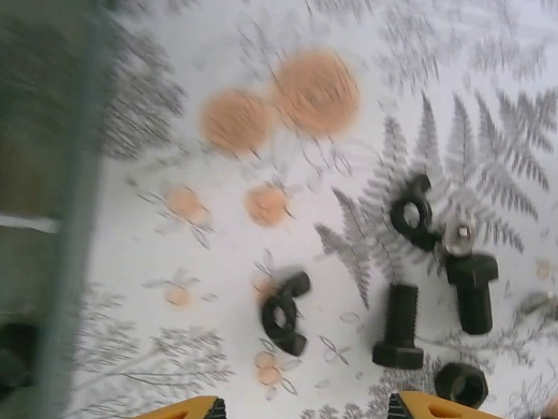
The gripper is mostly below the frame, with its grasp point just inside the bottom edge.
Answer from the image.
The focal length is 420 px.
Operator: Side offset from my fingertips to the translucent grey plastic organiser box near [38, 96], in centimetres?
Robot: left: 10.9 centimetres
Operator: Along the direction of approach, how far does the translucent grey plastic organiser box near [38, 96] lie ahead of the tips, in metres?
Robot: 0.111 metres
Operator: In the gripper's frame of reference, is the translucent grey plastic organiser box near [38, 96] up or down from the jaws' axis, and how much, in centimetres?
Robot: up: 5.8 centimetres
